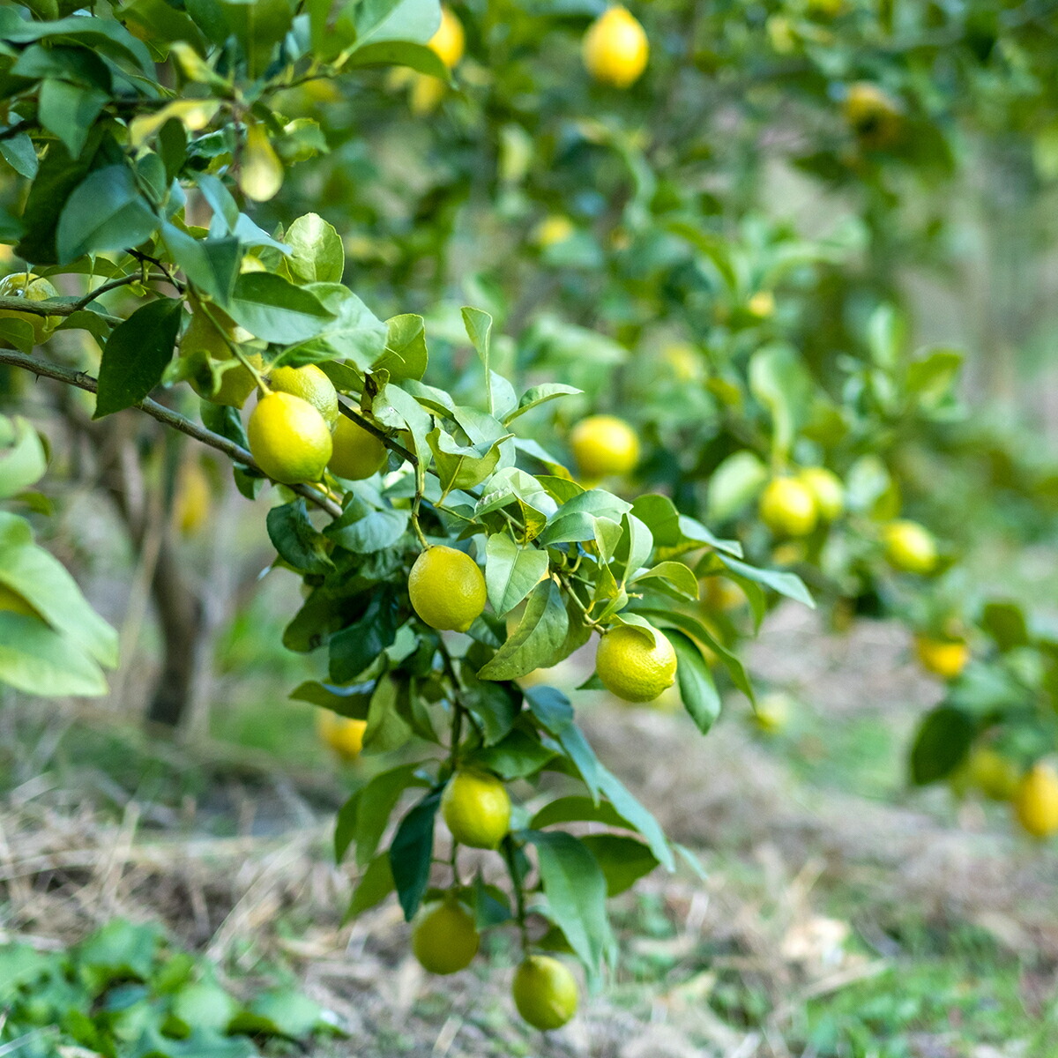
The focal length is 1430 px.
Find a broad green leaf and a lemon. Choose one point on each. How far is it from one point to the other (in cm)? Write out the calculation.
Broad green leaf: at (137, 355), depth ~ 98.6 cm
Lemon: at (289, 439), depth ~ 92.0 cm
Difference in the image plane ~ 13.1 cm
Depth difference = 98.6 - 92.0 = 6.6 cm
Total distance = sqrt(difference in the image plane**2 + depth difference**2) = sqrt(13.1**2 + 6.6**2) = 14.7 cm
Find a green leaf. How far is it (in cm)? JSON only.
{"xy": [575, 895], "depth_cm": 114.4}
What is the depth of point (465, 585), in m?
0.984
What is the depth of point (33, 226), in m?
0.951
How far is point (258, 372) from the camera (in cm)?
98.2
